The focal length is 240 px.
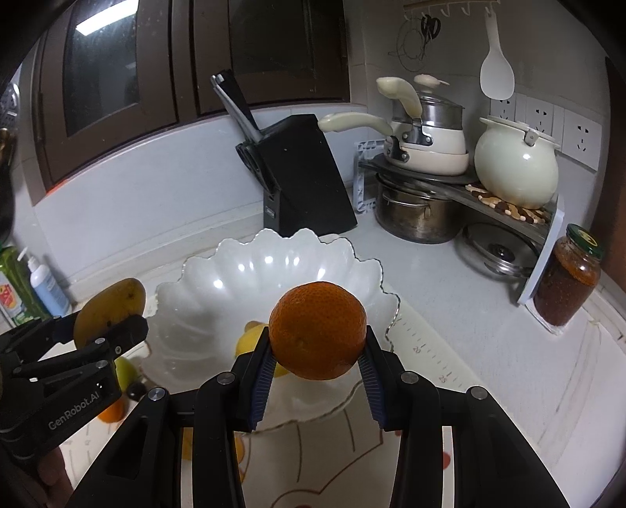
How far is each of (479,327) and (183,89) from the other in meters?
0.659

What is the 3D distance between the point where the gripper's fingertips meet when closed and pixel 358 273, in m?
0.177

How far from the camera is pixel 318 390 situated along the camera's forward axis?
213mm

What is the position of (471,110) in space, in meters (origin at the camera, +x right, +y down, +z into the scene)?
(0.332, -0.341, 0.353)

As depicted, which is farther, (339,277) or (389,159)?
(389,159)

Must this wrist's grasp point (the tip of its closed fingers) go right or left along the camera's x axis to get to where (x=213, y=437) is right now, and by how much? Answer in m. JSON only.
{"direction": "left", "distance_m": 0.028}

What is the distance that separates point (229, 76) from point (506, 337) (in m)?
0.533

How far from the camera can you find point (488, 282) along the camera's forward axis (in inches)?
13.24

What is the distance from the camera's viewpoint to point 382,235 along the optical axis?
0.464 meters

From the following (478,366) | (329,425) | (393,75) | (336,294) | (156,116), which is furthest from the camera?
(393,75)

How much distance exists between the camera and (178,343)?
0.246 meters

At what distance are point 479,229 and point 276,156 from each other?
0.378 metres

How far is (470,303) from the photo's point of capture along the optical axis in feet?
1.006

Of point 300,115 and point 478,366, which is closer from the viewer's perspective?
point 478,366

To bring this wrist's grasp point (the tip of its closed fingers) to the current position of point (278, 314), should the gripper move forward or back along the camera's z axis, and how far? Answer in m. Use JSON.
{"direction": "back", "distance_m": 0.029}

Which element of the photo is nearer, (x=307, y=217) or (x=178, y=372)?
(x=178, y=372)

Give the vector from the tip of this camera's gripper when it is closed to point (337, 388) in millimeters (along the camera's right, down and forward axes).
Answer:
(19, 75, 75)

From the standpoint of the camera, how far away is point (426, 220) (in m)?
0.400

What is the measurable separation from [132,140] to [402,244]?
23.16 inches

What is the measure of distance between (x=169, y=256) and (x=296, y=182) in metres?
0.297

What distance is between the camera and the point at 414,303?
1.042ft

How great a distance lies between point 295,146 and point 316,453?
1.279 feet

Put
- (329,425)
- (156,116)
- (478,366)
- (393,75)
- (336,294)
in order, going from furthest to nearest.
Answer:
1. (393,75)
2. (156,116)
3. (478,366)
4. (329,425)
5. (336,294)

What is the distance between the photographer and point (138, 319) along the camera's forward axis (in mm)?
129

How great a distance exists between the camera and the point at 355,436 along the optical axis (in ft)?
0.610

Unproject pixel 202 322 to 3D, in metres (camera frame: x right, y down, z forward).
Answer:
(-0.152, 0.072, 0.293)

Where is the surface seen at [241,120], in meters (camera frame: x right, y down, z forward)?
(-0.105, -0.207, 0.280)
